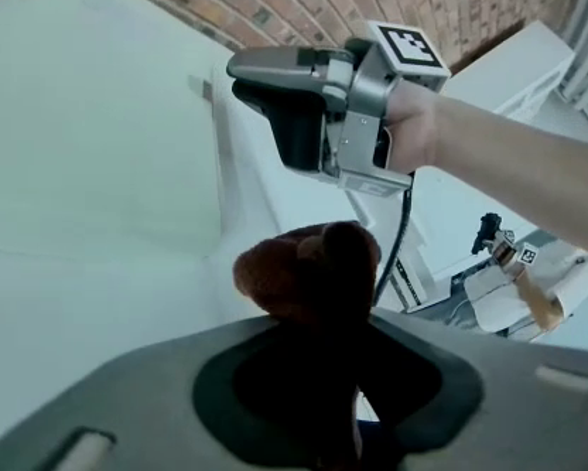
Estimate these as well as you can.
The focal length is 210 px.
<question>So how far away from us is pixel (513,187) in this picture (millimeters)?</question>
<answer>~109 mm.</answer>
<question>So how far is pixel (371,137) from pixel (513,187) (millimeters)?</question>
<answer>~123 mm.</answer>
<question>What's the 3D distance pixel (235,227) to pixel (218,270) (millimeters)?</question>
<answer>~54 mm.</answer>
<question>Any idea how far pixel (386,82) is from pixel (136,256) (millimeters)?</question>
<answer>~218 mm.</answer>
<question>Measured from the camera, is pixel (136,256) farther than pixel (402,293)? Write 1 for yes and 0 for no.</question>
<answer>0</answer>
